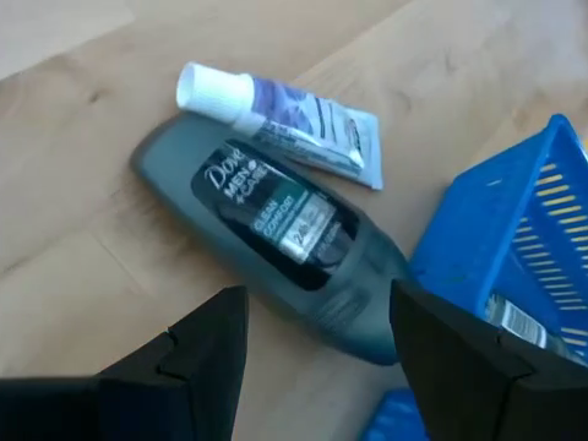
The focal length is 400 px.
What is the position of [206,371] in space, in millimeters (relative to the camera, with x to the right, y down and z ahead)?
(-15, 26, 66)

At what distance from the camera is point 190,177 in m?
0.117

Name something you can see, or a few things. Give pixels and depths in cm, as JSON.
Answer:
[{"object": "dark bottle", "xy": [277, 250], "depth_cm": 11.8}, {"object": "white cap", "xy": [213, 92], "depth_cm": 12.9}]

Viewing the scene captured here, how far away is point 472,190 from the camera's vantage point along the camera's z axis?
0.630 ft

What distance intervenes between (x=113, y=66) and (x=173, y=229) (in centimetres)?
5.9

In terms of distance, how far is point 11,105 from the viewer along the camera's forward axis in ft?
0.378

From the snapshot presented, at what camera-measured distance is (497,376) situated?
62 mm

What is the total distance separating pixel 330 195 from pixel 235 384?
0.230 feet

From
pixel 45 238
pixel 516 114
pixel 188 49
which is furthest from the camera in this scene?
pixel 516 114

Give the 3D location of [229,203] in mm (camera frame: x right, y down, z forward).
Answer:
(-19, -5, 118)

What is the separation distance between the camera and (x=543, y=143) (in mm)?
168

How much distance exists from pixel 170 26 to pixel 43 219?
0.083m

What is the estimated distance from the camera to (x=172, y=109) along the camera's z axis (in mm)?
142

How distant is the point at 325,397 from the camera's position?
0.161 m

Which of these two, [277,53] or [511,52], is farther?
[511,52]

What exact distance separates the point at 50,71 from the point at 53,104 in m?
0.011

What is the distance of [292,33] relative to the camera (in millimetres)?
175

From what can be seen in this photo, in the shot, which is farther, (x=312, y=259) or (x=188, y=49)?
(x=188, y=49)
